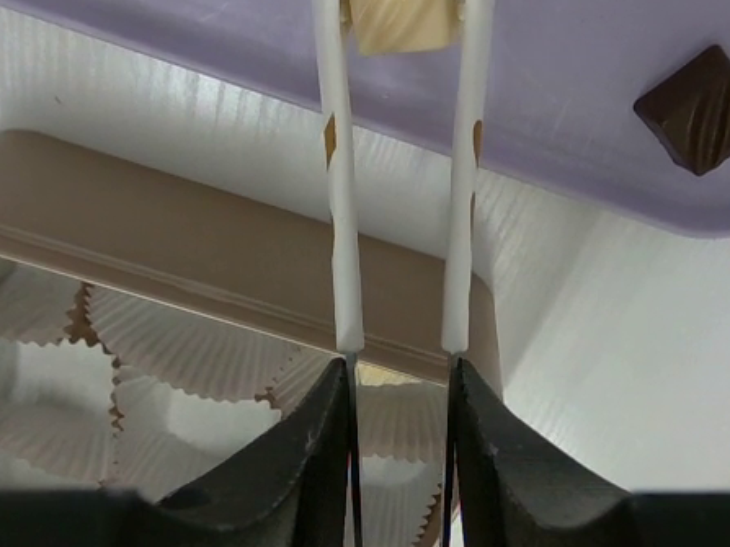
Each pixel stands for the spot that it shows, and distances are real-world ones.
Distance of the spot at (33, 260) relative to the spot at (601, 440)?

It's about 216 millimeters.

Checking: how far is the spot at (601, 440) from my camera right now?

I'd estimate 258 millimeters.

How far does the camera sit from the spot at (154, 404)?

Roughly 253 millimeters.

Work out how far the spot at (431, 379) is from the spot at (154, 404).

Close to 130 millimeters.

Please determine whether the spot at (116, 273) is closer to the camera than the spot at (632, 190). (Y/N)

Y.

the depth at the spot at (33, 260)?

That's 164 millimeters.

